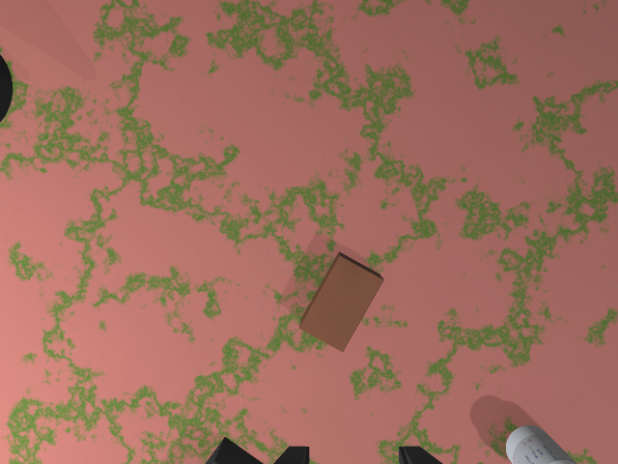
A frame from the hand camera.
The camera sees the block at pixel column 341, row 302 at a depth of 343 mm.
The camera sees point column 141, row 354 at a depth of 383 mm.
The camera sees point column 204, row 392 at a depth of 383 mm.
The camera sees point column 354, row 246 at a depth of 370 mm.
